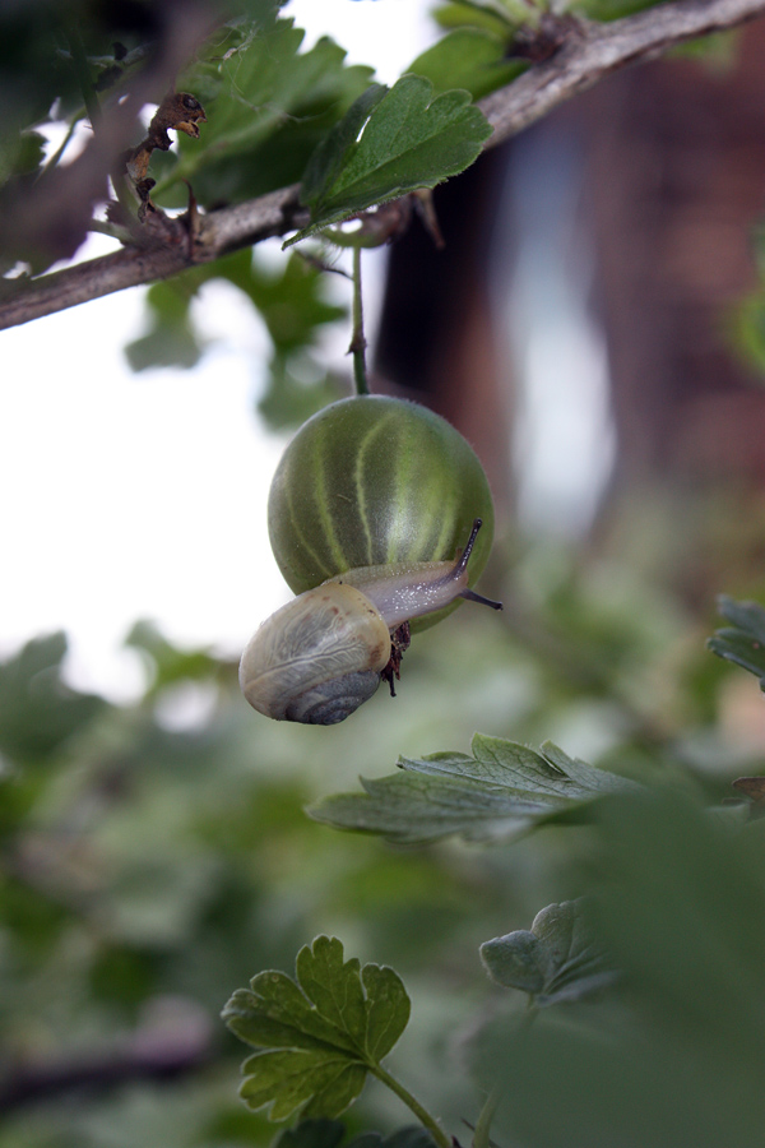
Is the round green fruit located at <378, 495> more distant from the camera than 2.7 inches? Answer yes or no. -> yes
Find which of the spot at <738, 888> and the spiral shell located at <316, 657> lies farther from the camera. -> spiral shell located at <316, 657>
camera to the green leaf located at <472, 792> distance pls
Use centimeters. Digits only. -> 9.5
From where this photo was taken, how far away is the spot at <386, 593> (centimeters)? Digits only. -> 10.7
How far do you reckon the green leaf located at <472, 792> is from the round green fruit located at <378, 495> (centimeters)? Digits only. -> 2.7
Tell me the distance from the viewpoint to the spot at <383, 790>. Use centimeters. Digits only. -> 9.5
